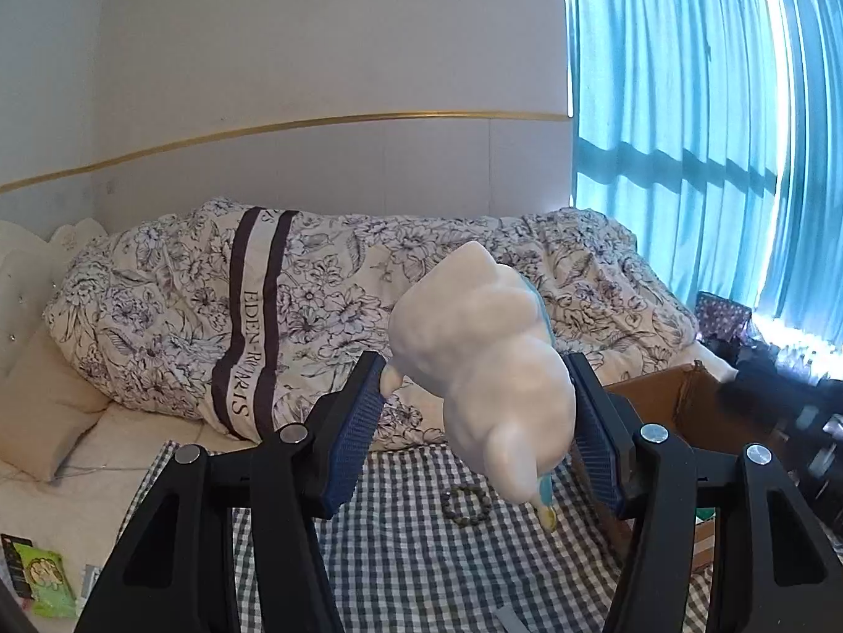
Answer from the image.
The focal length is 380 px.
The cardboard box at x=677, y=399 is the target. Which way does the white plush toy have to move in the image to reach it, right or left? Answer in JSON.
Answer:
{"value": "right"}
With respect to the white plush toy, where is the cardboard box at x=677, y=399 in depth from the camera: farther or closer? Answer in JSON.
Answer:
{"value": "farther"}
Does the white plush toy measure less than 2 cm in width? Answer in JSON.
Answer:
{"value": false}
